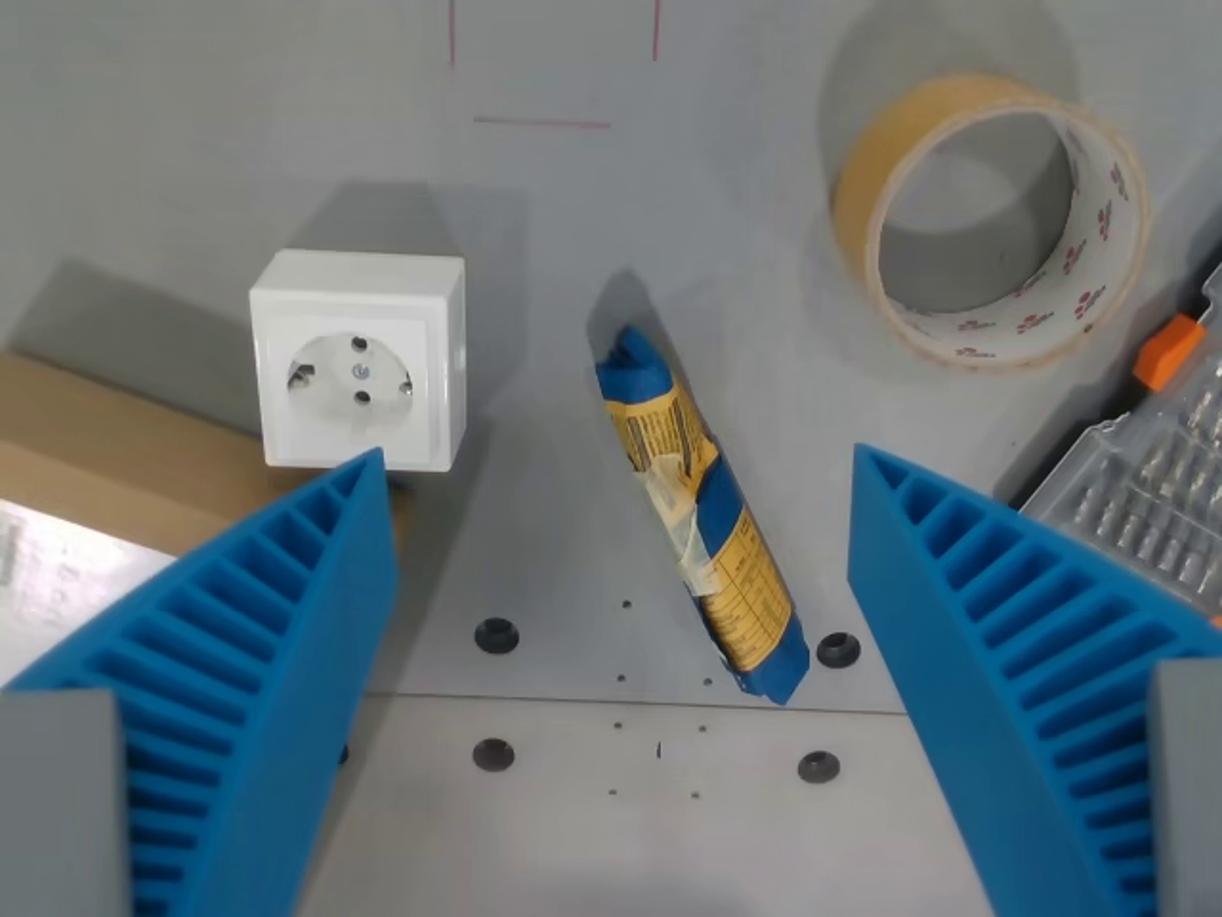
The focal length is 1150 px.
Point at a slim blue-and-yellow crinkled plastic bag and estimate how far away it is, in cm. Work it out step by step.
Position in the image: (701, 516)
Endpoints: (617, 334), (789, 699)
Size in pixels = √((789 - 617)² + (699 - 334)²) = 403 px
Physical size ≈ 15.5 cm
Distance from the camera = focal length × physical size / size in pixels = 1150 × 15.5 / 403 = 44.2 cm
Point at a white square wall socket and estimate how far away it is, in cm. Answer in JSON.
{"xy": [358, 360], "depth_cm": 38.2}
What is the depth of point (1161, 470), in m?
0.421
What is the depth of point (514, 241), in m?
0.396
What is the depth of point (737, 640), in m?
0.429
